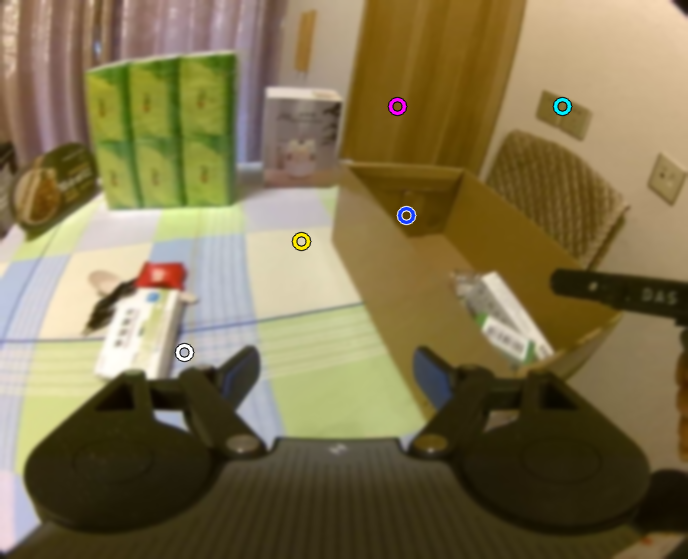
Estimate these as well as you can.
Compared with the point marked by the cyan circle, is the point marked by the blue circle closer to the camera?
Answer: yes
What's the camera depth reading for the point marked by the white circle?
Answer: around 30.2 cm
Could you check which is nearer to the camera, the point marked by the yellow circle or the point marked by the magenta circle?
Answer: the point marked by the yellow circle
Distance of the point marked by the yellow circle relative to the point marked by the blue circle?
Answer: around 16.7 cm
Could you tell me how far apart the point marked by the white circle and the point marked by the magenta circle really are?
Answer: around 70.7 cm
